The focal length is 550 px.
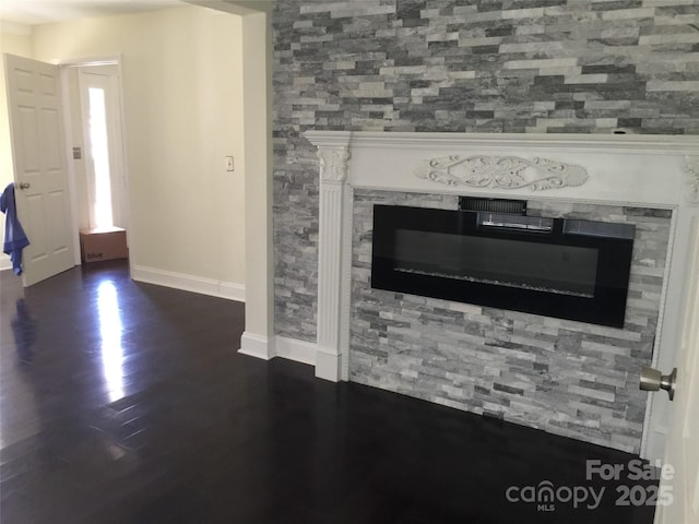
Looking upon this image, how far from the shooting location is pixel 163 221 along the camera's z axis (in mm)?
5426

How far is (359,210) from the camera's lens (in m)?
3.25

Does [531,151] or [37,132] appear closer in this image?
[531,151]

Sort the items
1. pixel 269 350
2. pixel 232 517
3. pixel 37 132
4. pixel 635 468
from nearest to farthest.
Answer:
pixel 232 517 → pixel 635 468 → pixel 269 350 → pixel 37 132

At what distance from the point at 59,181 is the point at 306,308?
3689 millimetres

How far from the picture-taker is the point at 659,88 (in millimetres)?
2414

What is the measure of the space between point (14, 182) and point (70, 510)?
158 inches

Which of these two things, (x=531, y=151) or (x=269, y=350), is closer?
(x=531, y=151)

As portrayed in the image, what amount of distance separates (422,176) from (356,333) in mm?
1043

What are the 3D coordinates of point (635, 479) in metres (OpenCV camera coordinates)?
(1.28, 0.98, 2.47)

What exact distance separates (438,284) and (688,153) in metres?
1.33

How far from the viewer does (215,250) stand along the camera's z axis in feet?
16.9

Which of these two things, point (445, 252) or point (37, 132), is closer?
point (445, 252)

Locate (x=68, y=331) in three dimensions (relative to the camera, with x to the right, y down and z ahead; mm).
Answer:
(-2095, 517, 4105)

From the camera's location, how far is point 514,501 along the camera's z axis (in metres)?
2.30

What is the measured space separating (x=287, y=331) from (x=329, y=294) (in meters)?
0.53

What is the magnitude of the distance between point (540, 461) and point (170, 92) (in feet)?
14.2

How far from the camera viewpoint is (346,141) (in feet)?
10.2

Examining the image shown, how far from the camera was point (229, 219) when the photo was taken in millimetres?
5016

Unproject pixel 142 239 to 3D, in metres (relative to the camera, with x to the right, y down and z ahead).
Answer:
(-2.10, -0.23, 5.60)

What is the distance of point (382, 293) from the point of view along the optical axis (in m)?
3.25

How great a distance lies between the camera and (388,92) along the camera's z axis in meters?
3.07

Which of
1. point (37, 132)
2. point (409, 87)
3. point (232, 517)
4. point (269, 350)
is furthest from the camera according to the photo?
point (37, 132)
